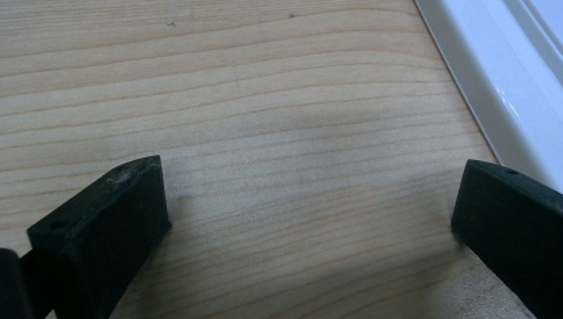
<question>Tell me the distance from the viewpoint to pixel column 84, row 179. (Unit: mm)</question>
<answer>103 millimeters</answer>
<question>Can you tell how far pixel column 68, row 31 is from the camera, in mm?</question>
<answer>132 millimeters</answer>
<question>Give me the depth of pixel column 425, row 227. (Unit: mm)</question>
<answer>96 millimeters</answer>
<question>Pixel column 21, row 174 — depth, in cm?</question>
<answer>10.4 centimeters</answer>
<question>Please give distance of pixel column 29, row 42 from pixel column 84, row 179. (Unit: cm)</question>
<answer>7.7 centimeters</answer>
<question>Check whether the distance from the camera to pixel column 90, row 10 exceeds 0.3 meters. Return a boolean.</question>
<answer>false</answer>
